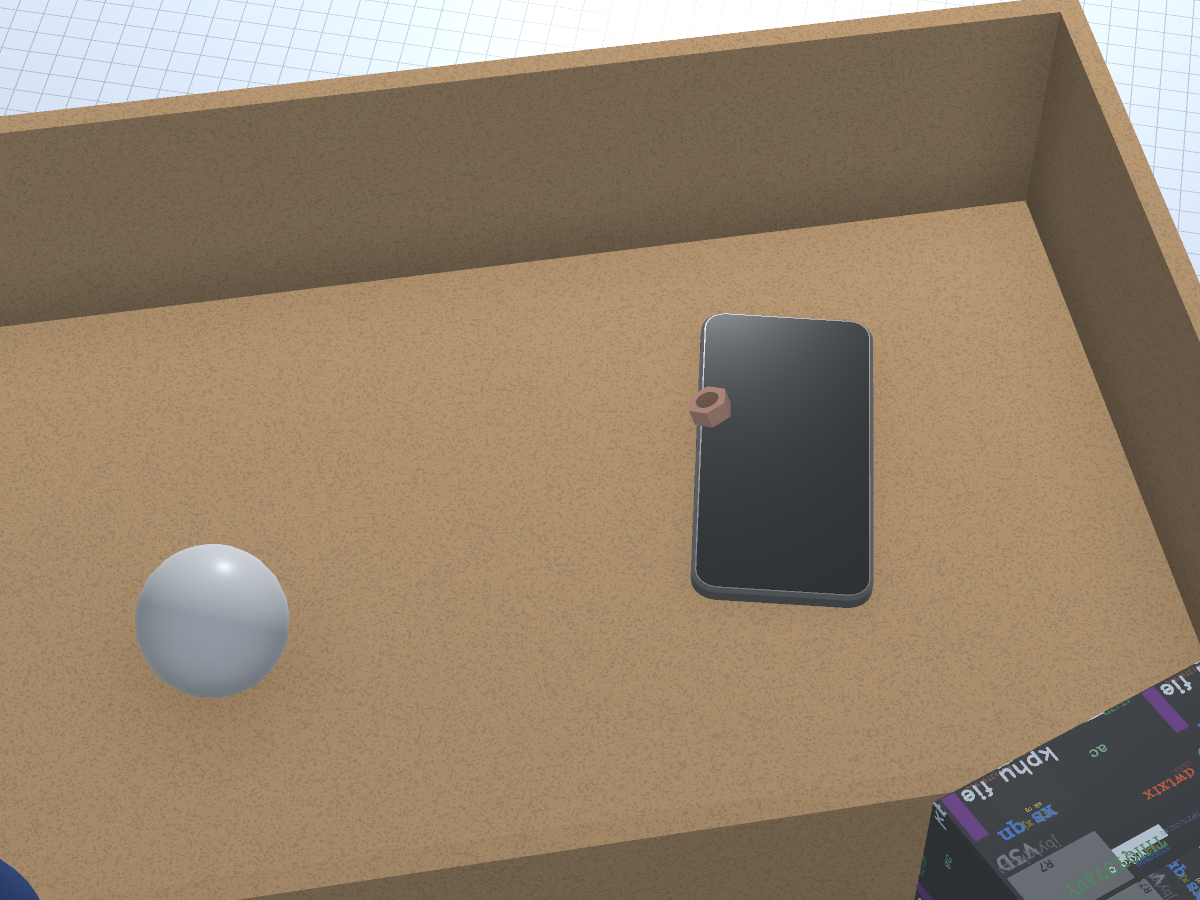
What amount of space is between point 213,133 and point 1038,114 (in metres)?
0.372

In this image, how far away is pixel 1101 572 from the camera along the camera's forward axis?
1.475 metres

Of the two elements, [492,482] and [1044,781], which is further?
[492,482]

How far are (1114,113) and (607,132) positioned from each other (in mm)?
218

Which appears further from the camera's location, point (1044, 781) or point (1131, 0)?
point (1131, 0)

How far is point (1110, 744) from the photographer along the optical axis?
45.59 inches

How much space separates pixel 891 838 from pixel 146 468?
39.4 centimetres

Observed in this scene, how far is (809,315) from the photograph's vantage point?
1.564 m

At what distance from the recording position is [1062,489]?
4.933 feet

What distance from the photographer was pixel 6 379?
1.521 meters

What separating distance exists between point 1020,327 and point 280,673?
0.376 meters

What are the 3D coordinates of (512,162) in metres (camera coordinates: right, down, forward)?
(-0.038, -0.125, 1.528)

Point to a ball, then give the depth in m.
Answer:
[212,621], 1.372 m

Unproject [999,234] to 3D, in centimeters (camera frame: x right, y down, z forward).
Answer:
(18.2, -9.8, 160.1)

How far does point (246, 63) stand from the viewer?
1659mm

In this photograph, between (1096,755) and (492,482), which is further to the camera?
(492,482)

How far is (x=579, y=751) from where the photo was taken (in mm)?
1405

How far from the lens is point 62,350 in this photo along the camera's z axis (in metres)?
1.533
